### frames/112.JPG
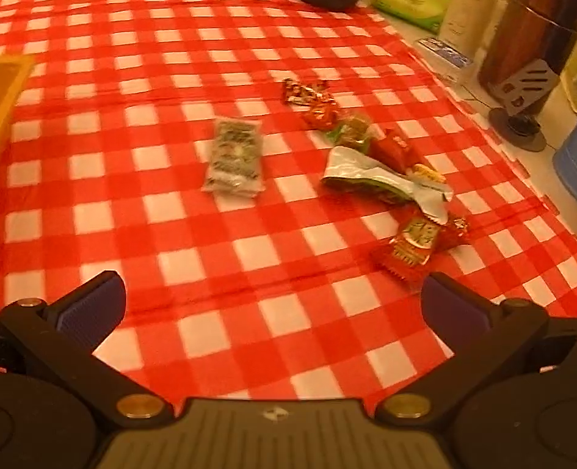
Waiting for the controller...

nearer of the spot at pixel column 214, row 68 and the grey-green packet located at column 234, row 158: The grey-green packet located at column 234, row 158.
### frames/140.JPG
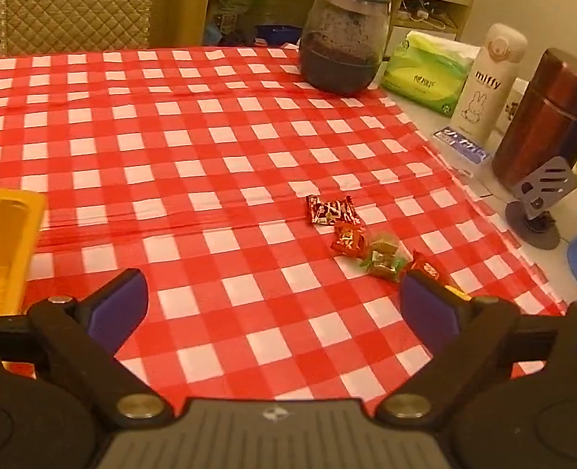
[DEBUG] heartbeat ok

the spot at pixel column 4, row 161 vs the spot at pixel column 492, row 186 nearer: The spot at pixel column 4, row 161.
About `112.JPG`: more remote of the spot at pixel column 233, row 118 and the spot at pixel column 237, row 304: The spot at pixel column 233, row 118.
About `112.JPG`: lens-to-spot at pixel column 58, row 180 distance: 0.330 meters.
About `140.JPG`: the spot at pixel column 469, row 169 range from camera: 0.571 meters.
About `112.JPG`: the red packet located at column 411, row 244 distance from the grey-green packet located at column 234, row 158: 0.154 meters.
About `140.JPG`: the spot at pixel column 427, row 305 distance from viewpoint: 0.119 meters.
